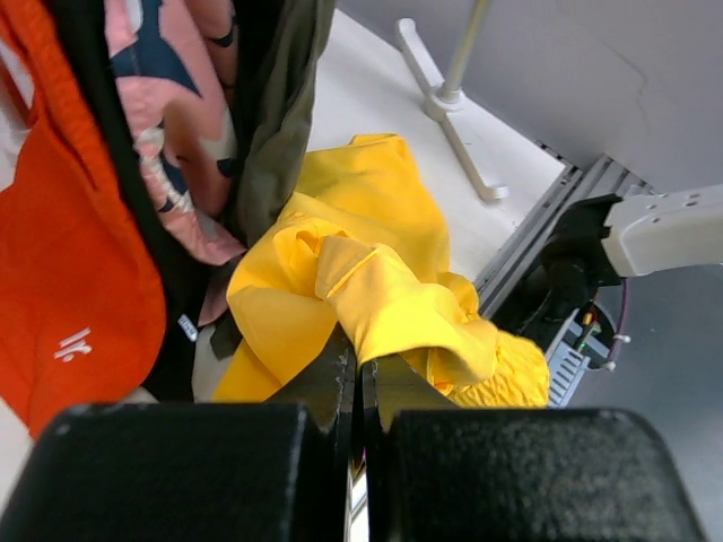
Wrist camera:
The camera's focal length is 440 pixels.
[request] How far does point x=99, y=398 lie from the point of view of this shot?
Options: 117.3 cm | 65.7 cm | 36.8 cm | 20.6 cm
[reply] 36.8 cm
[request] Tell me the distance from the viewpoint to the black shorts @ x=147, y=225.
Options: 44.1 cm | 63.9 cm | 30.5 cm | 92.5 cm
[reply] 30.5 cm
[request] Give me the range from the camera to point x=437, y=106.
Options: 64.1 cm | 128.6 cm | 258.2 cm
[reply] 64.1 cm
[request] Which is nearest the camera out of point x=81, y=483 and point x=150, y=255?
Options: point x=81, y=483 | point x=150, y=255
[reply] point x=81, y=483
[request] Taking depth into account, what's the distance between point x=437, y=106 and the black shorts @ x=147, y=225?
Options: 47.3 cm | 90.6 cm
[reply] 47.3 cm
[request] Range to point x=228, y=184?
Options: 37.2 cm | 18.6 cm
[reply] 37.2 cm
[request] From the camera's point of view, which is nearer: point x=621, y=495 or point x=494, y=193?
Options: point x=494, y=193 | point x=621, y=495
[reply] point x=621, y=495
